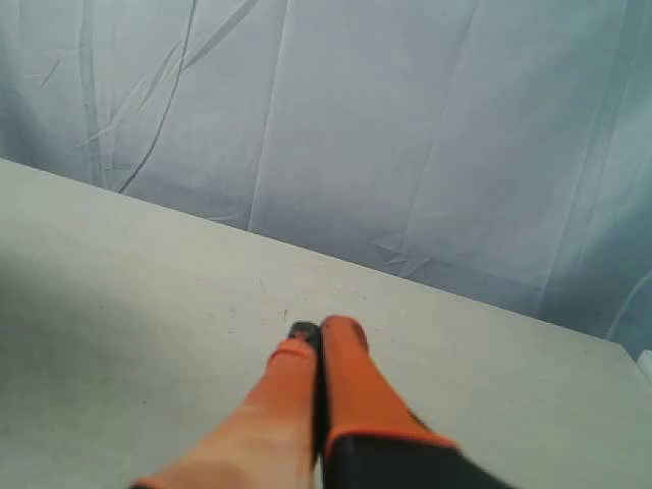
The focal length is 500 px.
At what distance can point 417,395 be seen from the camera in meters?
0.47

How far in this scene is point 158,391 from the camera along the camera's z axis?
1.311ft

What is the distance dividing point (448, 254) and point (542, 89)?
26.9 cm

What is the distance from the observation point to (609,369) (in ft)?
1.94

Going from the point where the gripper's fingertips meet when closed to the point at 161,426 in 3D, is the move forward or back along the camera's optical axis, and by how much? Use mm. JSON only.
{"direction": "forward", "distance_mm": 250}

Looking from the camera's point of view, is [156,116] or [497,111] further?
[156,116]

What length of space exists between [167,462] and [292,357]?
301 millimetres

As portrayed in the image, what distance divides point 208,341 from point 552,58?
1.806ft

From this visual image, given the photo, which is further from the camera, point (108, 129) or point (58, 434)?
point (108, 129)

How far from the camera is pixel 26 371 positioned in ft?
1.28

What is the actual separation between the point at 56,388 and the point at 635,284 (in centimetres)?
75.1

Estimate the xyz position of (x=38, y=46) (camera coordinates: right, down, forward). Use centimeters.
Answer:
(-43.9, -27.1, 77.8)

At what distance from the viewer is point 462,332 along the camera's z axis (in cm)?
59.2

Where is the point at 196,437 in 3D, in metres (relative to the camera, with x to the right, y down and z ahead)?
(-0.093, 0.156, 0.367)

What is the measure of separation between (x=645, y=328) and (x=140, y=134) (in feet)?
2.69

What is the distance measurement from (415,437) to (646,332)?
819 mm

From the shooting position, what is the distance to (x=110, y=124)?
803 millimetres

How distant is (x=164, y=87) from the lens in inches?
30.17

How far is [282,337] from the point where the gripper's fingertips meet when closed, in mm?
393

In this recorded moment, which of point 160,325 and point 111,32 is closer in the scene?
point 160,325

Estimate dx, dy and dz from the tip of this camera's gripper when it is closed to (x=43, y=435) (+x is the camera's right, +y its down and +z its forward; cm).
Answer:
(-18.8, 11.1, 22.0)

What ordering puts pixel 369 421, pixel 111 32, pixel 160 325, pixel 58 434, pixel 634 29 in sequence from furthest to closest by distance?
pixel 111 32 > pixel 634 29 > pixel 160 325 > pixel 58 434 > pixel 369 421

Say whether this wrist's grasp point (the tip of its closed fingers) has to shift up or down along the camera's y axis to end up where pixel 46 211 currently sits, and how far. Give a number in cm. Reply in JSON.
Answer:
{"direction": "up", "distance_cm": 4.6}

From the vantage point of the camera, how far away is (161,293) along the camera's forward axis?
52.6 centimetres

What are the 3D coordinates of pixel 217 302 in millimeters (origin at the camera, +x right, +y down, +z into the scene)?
(-114, 84, 535)

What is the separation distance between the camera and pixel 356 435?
0.07 meters

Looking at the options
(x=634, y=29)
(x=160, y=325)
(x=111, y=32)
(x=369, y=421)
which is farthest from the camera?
(x=111, y=32)
